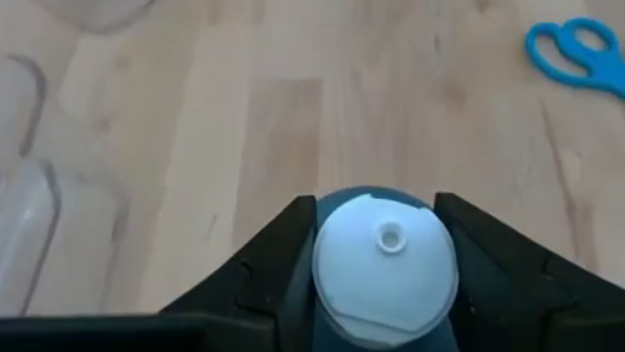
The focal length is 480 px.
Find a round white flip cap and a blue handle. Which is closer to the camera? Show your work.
Round white flip cap: pixel (384, 248), depth ≈ 8.2 cm
Blue handle: pixel (612, 77), depth ≈ 29.7 cm
Depths: 8.2 < 29.7
Closer: round white flip cap
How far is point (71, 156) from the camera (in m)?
0.308
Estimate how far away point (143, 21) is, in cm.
36.6
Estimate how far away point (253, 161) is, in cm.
29.5
